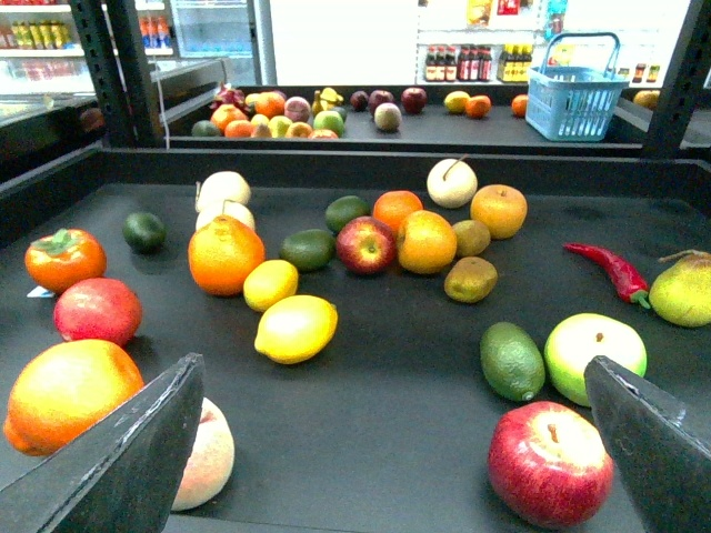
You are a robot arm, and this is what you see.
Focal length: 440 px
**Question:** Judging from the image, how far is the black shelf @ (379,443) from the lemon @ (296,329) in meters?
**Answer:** 0.144 m.

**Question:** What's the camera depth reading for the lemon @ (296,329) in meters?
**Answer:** 0.465 m.

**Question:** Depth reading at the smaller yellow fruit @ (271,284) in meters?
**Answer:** 0.541 m.

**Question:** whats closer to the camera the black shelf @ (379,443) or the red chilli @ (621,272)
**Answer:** The black shelf.

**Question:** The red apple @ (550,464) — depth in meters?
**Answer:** 0.287 m.

